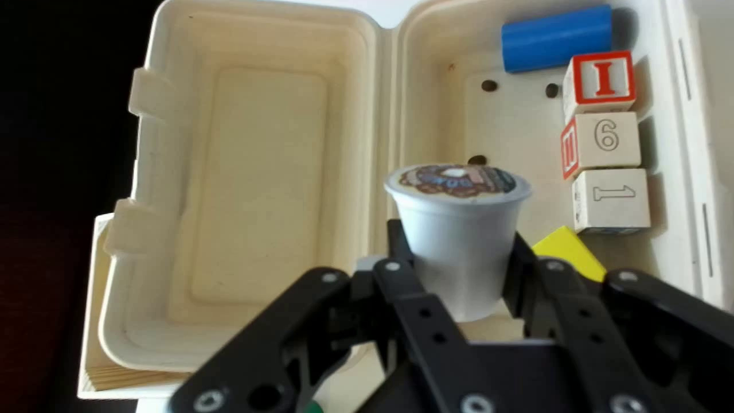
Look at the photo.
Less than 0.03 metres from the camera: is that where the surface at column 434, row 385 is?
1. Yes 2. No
2
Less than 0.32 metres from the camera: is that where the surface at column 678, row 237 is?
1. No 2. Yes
2
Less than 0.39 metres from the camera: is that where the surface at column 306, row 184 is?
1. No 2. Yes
2
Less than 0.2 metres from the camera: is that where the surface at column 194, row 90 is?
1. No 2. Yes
1
